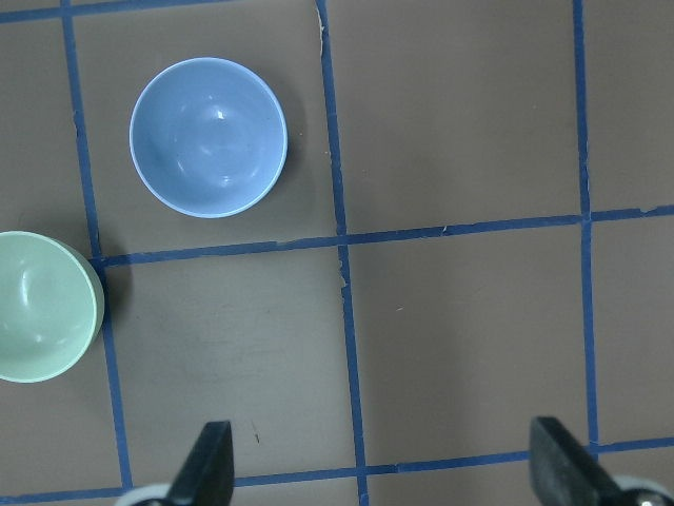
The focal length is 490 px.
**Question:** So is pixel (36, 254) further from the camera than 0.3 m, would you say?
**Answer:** yep

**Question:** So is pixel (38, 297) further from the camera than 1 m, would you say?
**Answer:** nope

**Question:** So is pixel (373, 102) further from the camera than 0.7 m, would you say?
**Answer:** nope

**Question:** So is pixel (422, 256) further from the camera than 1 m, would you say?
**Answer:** nope

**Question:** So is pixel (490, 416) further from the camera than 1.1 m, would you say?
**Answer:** nope

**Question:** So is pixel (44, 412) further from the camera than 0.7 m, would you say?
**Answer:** nope

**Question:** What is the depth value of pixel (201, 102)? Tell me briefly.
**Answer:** It's 0.447 m away.

